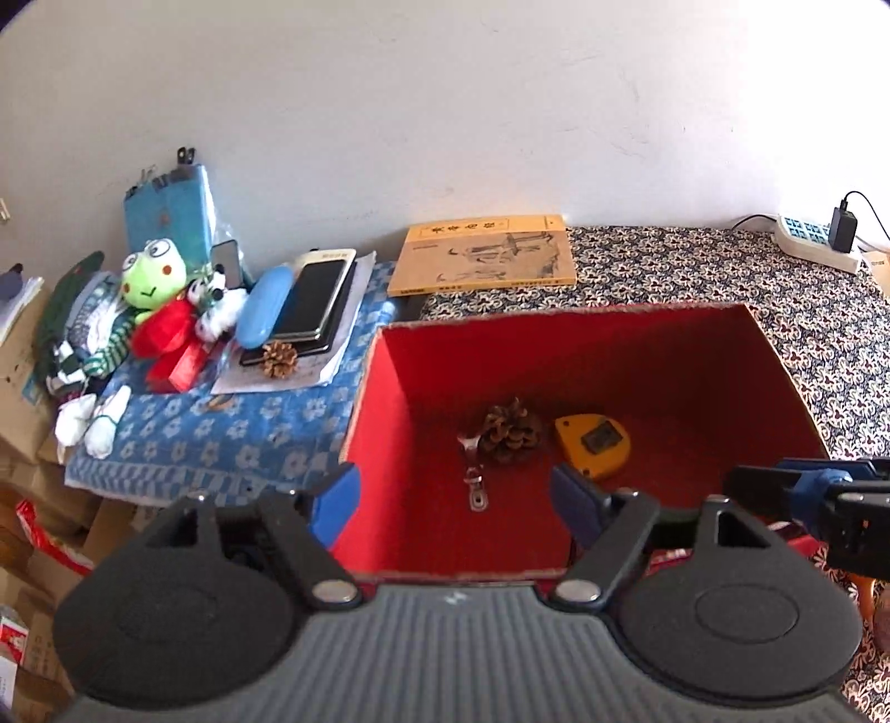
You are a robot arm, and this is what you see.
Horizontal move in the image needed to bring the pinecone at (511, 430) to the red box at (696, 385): right.
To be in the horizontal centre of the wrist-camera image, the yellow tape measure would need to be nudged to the left.
